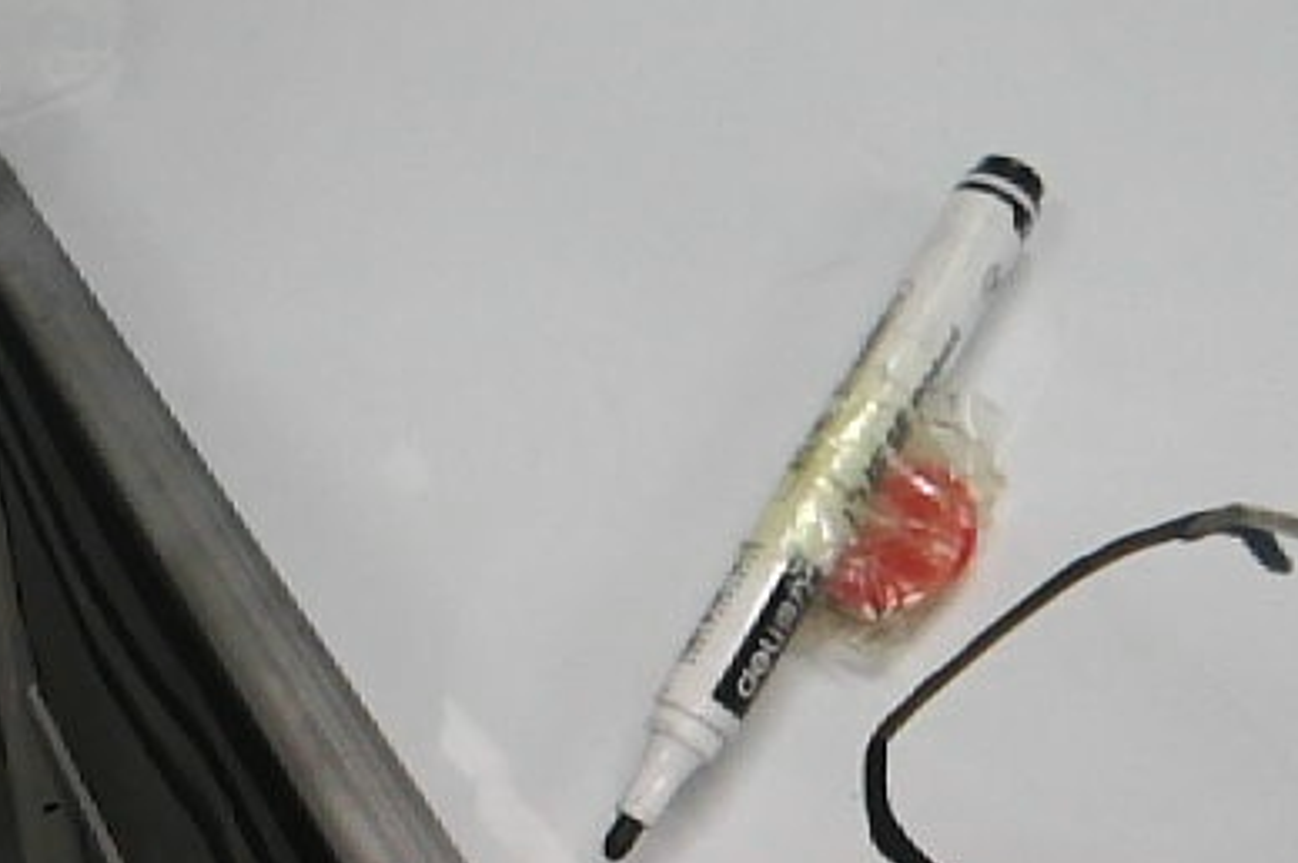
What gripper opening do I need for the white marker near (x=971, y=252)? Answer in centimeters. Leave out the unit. 1.5
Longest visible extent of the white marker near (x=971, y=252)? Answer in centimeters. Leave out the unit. 14.1
